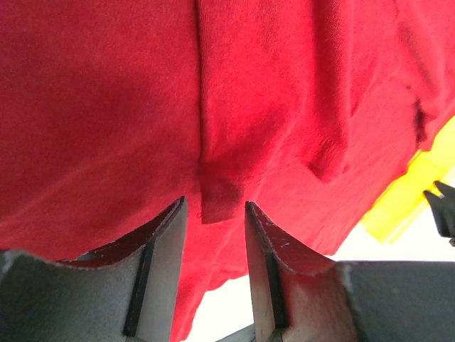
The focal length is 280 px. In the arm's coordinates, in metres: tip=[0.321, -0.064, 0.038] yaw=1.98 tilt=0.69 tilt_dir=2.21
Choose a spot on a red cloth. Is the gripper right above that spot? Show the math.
Red cloth: at (294, 106)
Going straight down, the gripper lands at: (189, 179)
Error right in the picture ~ 0.070 m
Error up in the picture ~ 0.030 m
Picture right, in the arm's axes = (cos(yaw), sin(yaw)) = (cos(1.98), sin(1.98)) = (-0.398, 0.917)
Picture up, in the arm's axes = (-sin(yaw), cos(yaw)) = (-0.917, -0.398)
Move = error right * picture right + error up * picture up = 0.070 * (-0.398, 0.917) + 0.030 * (-0.917, -0.398) = (-0.055, 0.052) m
New position = tip + move = (0.321, -0.064) + (-0.055, 0.052) = (0.266, -0.012) m
Distance to move = sqrt((-0.055)**2 + 0.052**2) = 0.076 m
Lined up (within 0.02 m)? 0.076 >= 0.02, so no
